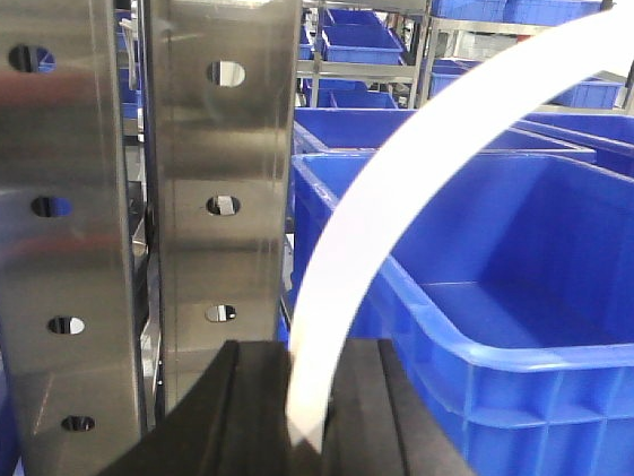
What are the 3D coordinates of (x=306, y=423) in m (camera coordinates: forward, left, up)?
(0.097, 0.002, -0.031)

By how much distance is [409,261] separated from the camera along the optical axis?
657 millimetres

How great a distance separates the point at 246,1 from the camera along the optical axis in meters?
0.175

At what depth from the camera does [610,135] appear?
121.7cm

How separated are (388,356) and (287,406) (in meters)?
0.022

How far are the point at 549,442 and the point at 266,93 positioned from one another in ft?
0.585

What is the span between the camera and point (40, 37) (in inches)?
6.30

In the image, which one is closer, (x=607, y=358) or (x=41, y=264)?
(x=41, y=264)

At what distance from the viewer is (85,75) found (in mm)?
167

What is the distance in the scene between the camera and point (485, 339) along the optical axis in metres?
0.567

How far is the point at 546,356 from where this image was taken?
0.220m

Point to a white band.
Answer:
(399, 176)

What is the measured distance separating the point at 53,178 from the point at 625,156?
0.779 metres

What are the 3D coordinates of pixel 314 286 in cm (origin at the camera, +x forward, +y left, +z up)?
(10.7, 0.0, -0.9)

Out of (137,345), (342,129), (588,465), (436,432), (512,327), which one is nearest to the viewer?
(436,432)

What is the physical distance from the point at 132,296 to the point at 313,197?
26.8 centimetres

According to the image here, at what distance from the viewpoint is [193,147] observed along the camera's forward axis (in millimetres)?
192

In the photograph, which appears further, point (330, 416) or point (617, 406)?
point (617, 406)
